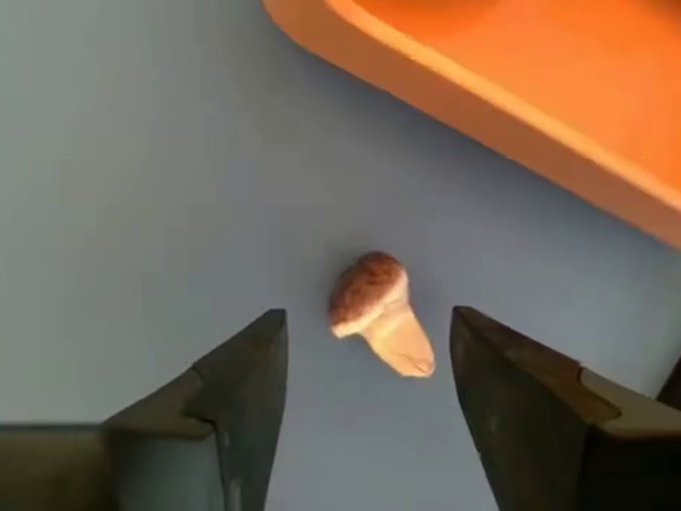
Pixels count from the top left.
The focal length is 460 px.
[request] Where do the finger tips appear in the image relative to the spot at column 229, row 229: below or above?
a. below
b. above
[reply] a.
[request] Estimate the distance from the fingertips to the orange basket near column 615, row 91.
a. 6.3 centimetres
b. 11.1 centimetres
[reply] b.
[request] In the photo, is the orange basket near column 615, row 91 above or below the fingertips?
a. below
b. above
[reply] b.
